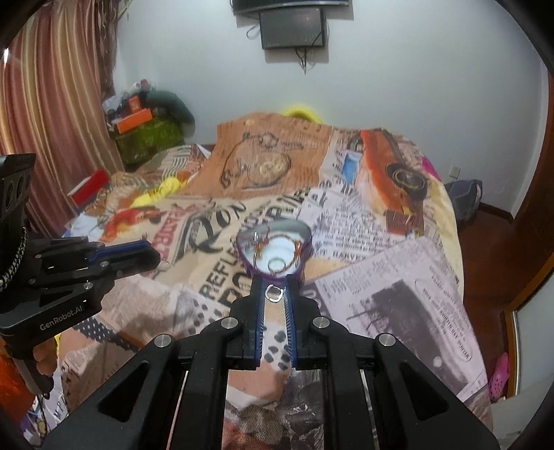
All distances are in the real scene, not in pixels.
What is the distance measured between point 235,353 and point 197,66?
181.2 cm

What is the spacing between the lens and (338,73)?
1024 mm

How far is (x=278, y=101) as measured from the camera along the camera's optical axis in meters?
1.281

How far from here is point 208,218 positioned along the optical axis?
0.380 m

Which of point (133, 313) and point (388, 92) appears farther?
point (388, 92)

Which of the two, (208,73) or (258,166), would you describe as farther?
(208,73)

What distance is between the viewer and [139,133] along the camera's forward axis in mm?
1244

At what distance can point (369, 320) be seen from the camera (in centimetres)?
20.2

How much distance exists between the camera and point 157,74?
131.4 centimetres

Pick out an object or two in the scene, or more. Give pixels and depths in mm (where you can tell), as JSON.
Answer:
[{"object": "purple heart-shaped tin", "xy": [275, 253], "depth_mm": 271}, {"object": "small silver ring", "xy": [274, 293]}, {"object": "dark screen", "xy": [294, 21]}, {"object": "curtain", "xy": [52, 120]}]

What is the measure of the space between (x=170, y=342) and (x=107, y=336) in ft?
0.806

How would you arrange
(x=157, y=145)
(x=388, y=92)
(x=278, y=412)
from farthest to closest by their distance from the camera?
(x=157, y=145) → (x=388, y=92) → (x=278, y=412)

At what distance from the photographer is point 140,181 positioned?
35.68 inches

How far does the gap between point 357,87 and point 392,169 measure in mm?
858

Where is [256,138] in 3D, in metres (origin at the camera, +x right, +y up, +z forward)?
(-0.042, 0.288, 0.641)

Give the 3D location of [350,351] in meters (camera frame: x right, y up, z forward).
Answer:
(0.028, -0.042, 0.061)

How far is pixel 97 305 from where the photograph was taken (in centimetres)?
8.6

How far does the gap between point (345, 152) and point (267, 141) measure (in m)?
0.261
